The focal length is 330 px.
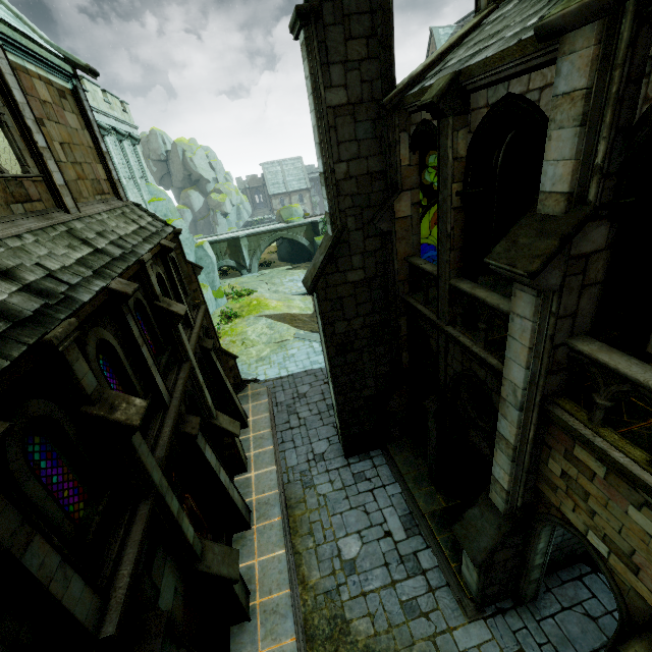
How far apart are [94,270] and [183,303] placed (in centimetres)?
552

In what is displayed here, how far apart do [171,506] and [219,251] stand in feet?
113

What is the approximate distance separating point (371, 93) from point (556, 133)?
5.61m

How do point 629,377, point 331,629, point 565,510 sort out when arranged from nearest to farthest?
point 629,377 → point 565,510 → point 331,629

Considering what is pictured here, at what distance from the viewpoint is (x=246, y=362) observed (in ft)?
71.1

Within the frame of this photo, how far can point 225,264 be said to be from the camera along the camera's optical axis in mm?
38344

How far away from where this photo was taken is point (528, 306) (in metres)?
5.07

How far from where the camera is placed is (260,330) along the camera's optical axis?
2458 centimetres

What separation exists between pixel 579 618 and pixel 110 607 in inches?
416

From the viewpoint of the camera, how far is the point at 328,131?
836 centimetres

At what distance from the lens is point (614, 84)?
11.9 feet

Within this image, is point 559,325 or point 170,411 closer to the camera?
point 559,325

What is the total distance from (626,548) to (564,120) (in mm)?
6224

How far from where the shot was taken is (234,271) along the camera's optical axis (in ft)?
138

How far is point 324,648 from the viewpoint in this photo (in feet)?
27.5

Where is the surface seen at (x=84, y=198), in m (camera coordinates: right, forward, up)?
(-7.18, 9.68, 3.80)

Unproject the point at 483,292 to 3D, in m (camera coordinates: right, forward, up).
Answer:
(3.40, 7.05, 0.72)

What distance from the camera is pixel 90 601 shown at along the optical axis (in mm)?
4430

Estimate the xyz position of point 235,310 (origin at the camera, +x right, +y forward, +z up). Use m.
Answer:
(-7.62, 27.55, 1.33)

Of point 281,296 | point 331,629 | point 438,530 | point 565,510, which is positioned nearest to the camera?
point 565,510

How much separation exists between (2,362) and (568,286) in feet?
24.8

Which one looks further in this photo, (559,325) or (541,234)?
(559,325)
